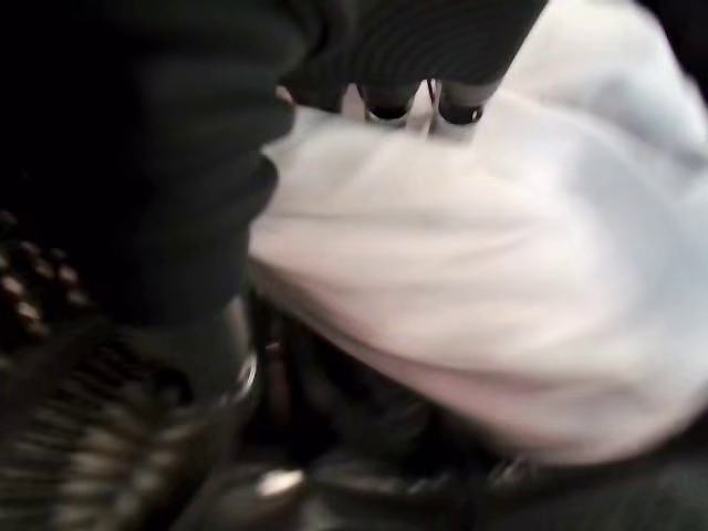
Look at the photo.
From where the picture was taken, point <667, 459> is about 12.2 cm away.
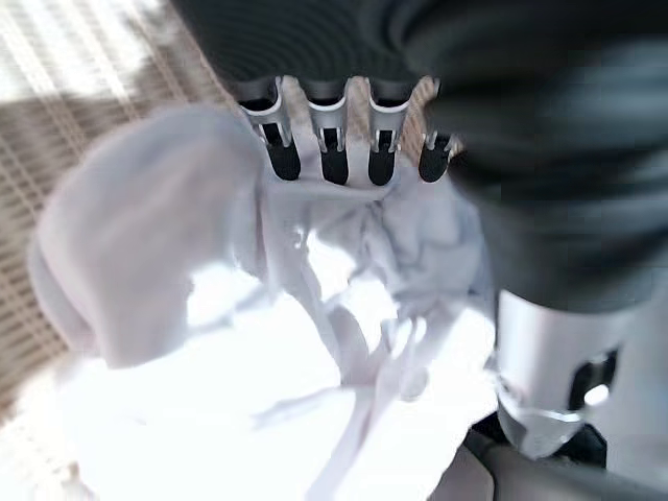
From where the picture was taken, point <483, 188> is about 6.1 cm away.
